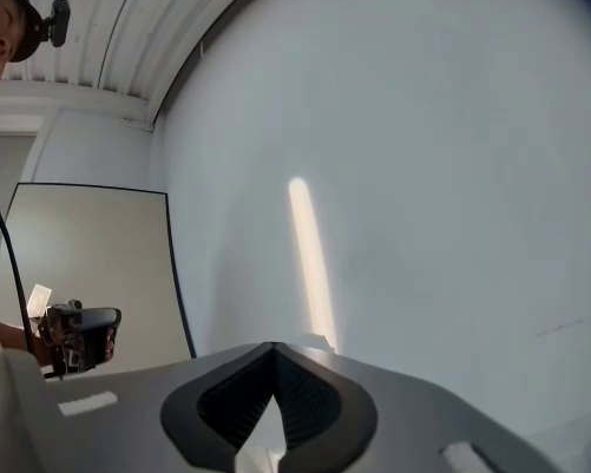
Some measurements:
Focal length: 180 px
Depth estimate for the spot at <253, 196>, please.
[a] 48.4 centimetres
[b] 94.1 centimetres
[a] 48.4 centimetres
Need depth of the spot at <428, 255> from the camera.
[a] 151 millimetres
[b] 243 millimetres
[b] 243 millimetres
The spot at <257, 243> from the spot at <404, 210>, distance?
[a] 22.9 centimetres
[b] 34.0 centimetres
[b] 34.0 centimetres
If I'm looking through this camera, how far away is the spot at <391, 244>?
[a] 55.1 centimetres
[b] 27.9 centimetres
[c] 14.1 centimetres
[b] 27.9 centimetres
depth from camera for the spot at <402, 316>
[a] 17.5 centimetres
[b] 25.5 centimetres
[b] 25.5 centimetres
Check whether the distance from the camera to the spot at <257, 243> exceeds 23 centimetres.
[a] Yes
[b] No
[a] Yes
